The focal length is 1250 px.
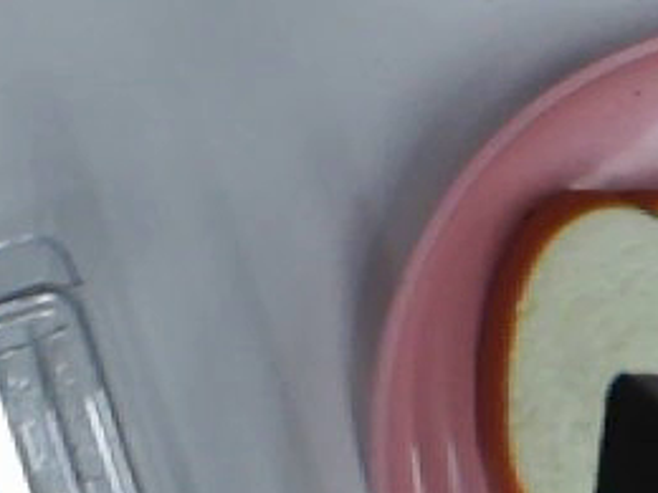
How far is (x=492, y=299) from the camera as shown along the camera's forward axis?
1.044 ft

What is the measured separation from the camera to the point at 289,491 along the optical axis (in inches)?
12.63

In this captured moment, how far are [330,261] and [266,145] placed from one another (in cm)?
3.4

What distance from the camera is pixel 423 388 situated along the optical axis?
316 mm

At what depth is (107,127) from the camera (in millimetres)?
313

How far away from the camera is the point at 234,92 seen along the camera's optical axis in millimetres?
318

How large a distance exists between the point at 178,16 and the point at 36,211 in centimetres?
6.2

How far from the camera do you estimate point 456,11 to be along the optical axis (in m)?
0.328

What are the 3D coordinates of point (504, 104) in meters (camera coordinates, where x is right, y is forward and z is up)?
(0.046, 0.330, 0.037)

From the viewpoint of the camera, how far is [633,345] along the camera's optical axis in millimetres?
309

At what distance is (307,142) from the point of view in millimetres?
322

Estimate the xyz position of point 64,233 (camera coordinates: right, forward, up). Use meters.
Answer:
(-0.067, 0.311, 0.003)

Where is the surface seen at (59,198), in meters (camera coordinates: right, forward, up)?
(-0.068, 0.311, 0.012)

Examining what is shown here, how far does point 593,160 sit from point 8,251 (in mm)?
149

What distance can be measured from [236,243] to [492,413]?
2.94 inches

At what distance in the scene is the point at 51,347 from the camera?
1.016 feet

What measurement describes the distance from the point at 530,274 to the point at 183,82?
9.8 cm

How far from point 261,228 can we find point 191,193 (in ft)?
0.067
